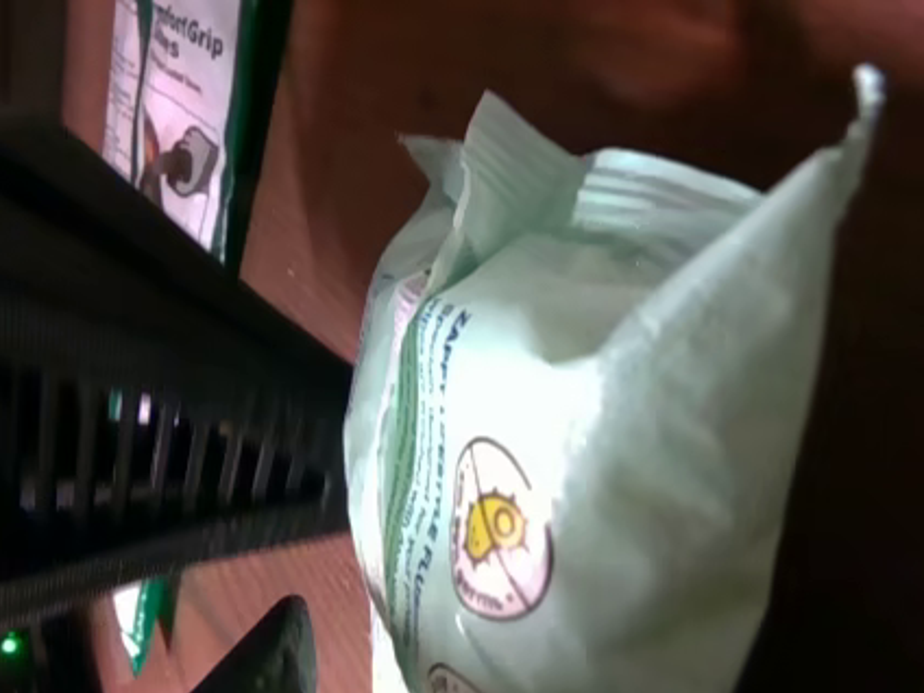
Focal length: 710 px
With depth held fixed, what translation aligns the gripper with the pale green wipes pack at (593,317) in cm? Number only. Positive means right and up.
(1.5, 4.9)

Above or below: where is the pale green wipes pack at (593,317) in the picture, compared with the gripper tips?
above

